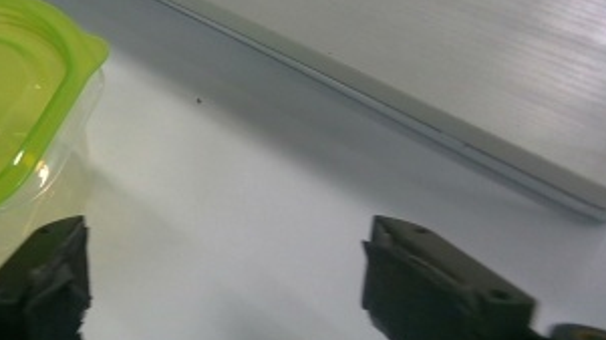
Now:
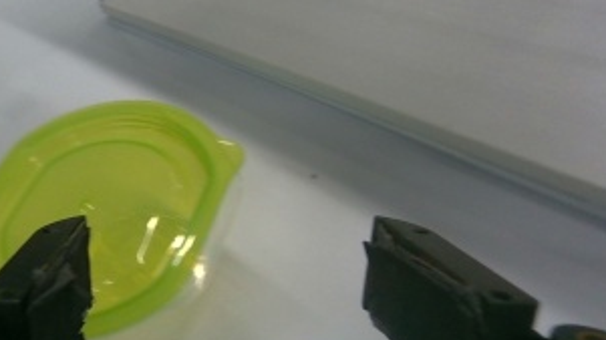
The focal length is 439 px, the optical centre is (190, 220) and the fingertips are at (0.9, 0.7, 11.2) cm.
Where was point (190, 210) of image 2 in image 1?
[41, 107]
